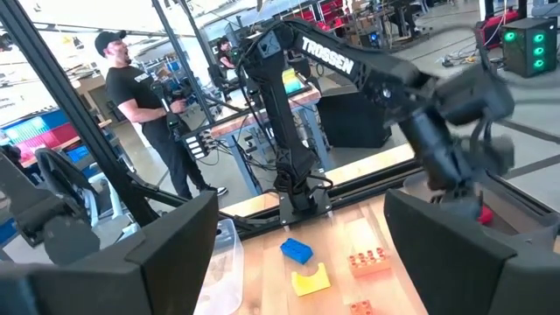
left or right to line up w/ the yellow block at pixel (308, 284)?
I'm going with right.

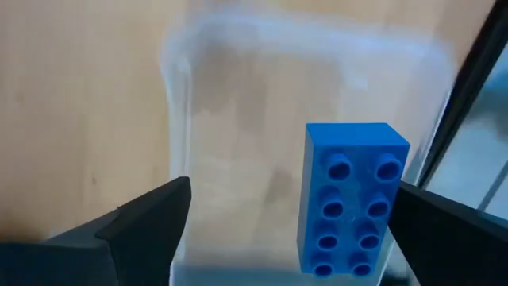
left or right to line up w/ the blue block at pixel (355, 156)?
I'm going with right.

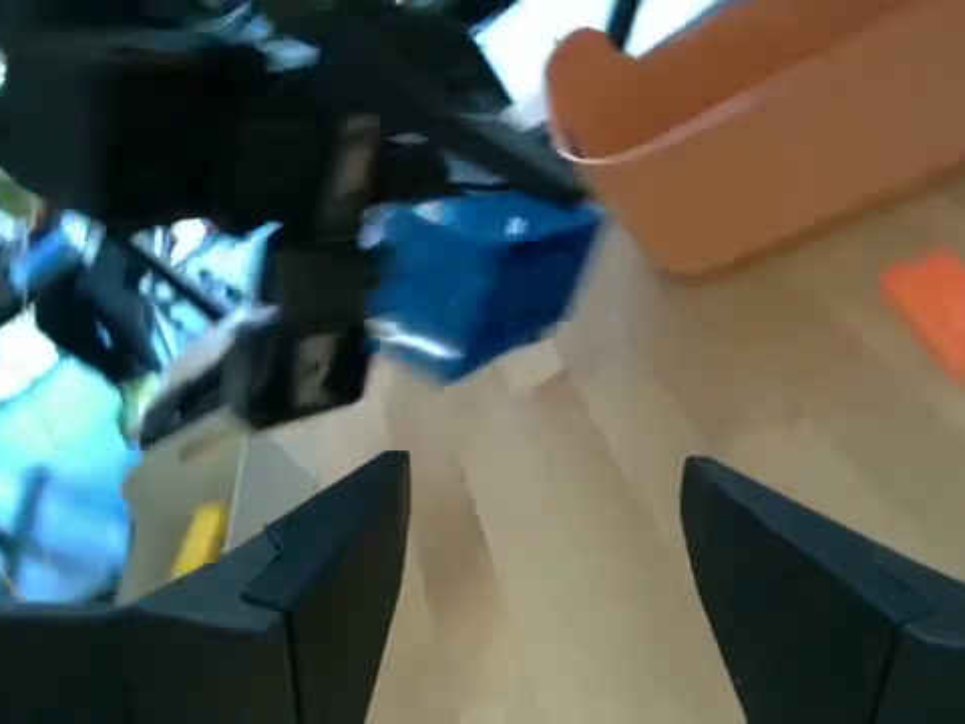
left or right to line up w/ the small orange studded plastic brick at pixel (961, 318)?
I'm going with right.

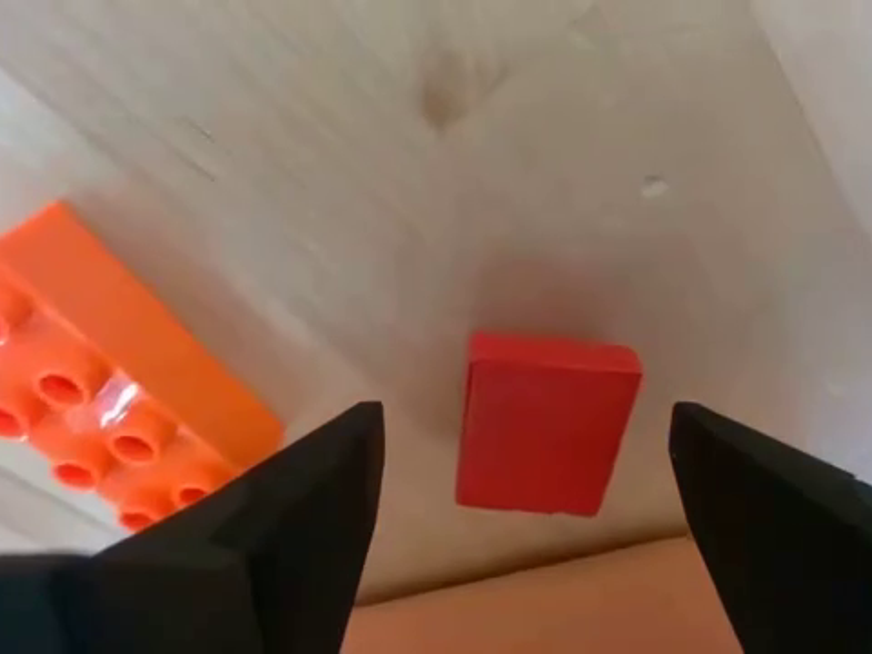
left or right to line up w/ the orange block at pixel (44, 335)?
I'm going with left.

